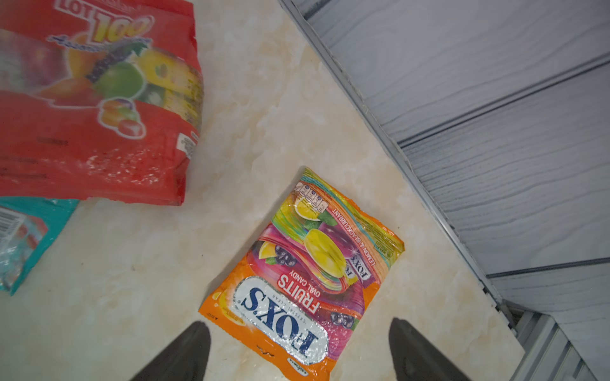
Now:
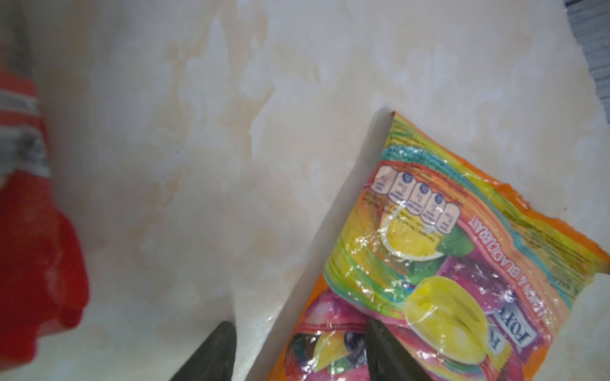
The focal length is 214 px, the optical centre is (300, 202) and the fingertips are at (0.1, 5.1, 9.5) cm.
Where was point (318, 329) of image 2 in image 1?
[264, 239]
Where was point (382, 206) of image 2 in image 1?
[296, 195]
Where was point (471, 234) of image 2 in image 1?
[334, 217]
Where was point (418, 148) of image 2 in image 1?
[313, 178]
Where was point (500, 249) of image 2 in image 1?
[350, 228]
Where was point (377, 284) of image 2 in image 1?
[291, 225]
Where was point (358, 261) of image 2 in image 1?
[285, 214]
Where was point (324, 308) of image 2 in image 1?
[268, 230]
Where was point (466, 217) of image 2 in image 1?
[331, 208]
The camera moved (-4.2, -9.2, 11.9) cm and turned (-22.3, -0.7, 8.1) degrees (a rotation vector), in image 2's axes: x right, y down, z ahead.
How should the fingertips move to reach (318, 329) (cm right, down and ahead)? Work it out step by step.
Match in image 1: (264, 239)
Lens distortion: small
With the camera's turn undone = (264, 239) rotated by (22.3, 0.7, -8.1) degrees = (266, 159)
Parallax in y = 159 - 329 = -170 px
Pixels from centre = 159 - 202 = -43 px
Depth = (focal length * move down - pixels from centre * move ahead) / parallax = (214 * (-9.2) - (-43) * 11.9) / (-170) = (-1968.8 - (-511.7)) / (-170) = -1457.1 / (-170) = 8.6 cm
Right of the camera ≈ 0.7 cm
Down from the camera ≈ 4.7 cm
Offset = (right, down, depth) - fingertips = (0.7, 4.7, 8.6) - (0.1, 5.1, 9.5) = (0.6, -0.4, -0.9) cm
Between the fingers? yes
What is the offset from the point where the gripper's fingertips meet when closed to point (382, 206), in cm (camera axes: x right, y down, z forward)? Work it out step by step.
Match in image 1: (296, 195)
Lens distortion: small
With the camera's turn undone = (296, 195) rotated by (22.3, 0.7, -8.1) degrees = (291, 107)
Parallax in y = 107 - 206 = -99 px
Pixels from centre = 107 - 202 = -95 px
Depth = (focal length * move down - pixels from centre * move ahead) / parallax = (214 * (-9.2) - (-95) * 11.9) / (-99) = (-1968.8 - (-1130.5)) / (-99) = -838.3 / (-99) = 8.5 cm
Right of the camera = (x - centre x) * depth / focal length = (382 - 300) * 8.5 / 214 = 3.3 cm
Down from the camera = (y - centre y) * depth / focal length = (206 - 202) * 8.5 / 214 = 0.2 cm
Offset = (right, down, depth) - fingertips = (3.3, 0.2, 8.5) - (0.1, 5.1, 9.5) = (3.2, -4.9, -1.0) cm
Between the fingers? no
